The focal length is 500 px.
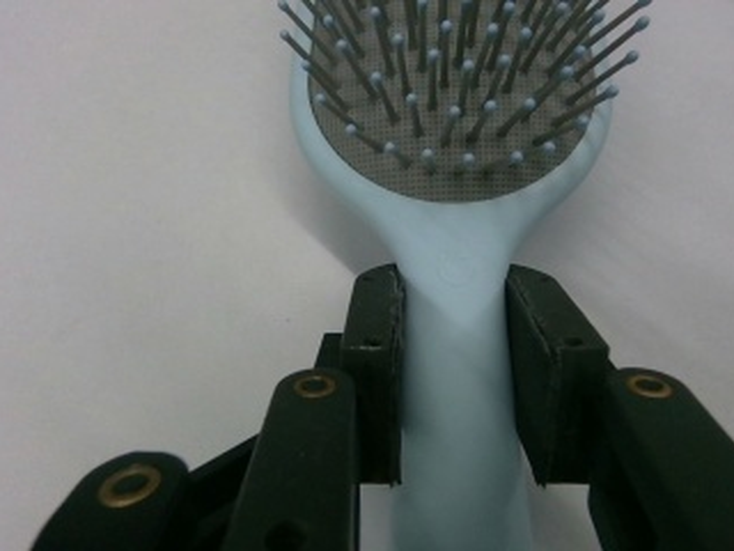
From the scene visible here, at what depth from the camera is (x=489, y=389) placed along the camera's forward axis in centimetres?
8.3

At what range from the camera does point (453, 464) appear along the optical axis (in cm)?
7.9

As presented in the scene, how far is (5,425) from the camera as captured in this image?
0.402 ft

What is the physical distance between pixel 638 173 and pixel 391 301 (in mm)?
89

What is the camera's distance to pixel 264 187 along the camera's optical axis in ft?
0.450

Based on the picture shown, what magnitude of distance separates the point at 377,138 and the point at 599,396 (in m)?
0.056

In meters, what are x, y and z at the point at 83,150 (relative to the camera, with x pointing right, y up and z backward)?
(-0.079, 0.035, -0.146)

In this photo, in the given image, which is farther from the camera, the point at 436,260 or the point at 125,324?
the point at 125,324

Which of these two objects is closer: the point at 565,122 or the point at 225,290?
the point at 565,122

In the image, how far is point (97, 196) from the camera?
141 millimetres

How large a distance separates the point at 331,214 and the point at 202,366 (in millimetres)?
49

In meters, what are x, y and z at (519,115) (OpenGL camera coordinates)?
(0.026, 0.028, -0.084)

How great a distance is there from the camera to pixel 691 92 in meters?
0.135

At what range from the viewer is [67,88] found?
0.154 m

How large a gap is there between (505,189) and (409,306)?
28 millimetres

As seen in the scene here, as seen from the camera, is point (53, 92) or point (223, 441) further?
point (53, 92)

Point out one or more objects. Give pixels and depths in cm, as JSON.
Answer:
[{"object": "handle", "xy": [455, 379], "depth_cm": 8.3}]

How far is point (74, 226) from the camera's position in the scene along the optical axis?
139mm
